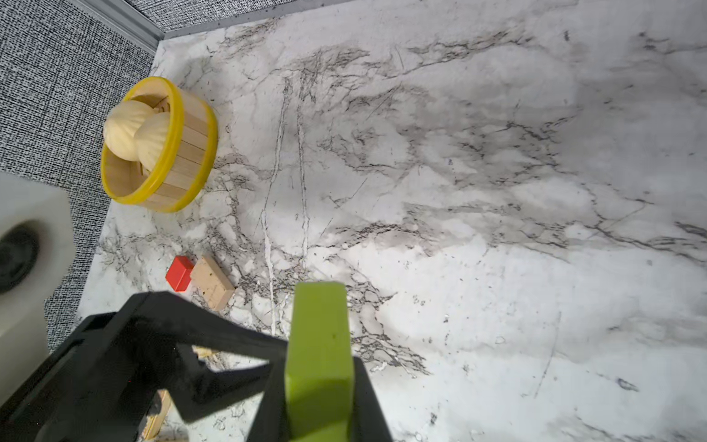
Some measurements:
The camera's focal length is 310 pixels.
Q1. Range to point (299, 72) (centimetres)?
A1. 34.6 cm

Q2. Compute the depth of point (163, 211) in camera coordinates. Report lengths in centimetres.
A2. 39.8 cm

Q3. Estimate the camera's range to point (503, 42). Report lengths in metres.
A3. 0.256 m

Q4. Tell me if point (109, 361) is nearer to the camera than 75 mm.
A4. no

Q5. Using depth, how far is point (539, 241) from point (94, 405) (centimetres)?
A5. 25.8 cm

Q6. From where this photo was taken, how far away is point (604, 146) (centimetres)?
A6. 21.9 cm

